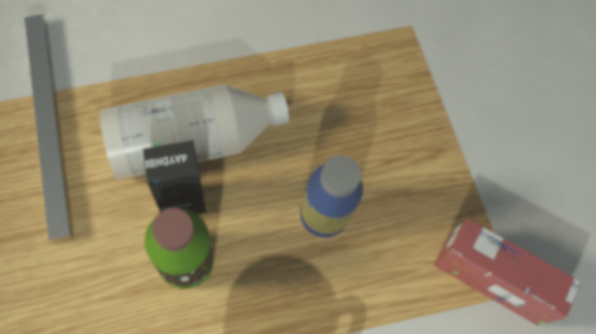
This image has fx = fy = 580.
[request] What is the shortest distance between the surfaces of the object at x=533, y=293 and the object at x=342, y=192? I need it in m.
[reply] 0.09
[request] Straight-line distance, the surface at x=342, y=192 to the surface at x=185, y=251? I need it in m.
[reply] 0.13
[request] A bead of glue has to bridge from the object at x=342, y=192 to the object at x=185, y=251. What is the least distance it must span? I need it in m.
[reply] 0.09
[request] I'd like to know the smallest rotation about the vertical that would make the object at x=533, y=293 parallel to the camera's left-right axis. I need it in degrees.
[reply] 30
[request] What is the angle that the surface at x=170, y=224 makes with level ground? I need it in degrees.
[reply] 0
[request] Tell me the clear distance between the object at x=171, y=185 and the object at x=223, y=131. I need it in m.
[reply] 0.01
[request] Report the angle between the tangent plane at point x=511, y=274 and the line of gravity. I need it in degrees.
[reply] 89
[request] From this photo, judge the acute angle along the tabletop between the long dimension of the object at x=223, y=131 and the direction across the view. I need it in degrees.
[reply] 16
